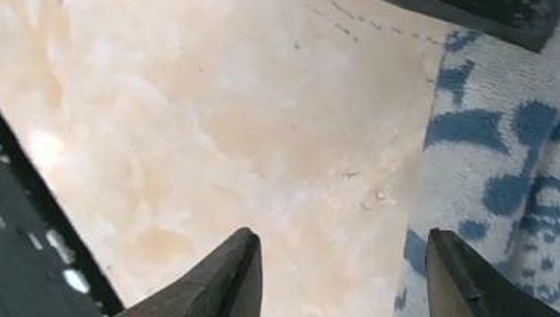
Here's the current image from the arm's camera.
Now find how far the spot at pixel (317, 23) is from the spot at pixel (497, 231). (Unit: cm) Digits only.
9.3
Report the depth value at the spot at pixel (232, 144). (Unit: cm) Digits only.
24.3
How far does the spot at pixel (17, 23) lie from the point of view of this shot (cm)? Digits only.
27.4
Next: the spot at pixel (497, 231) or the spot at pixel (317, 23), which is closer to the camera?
spot at pixel (497, 231)
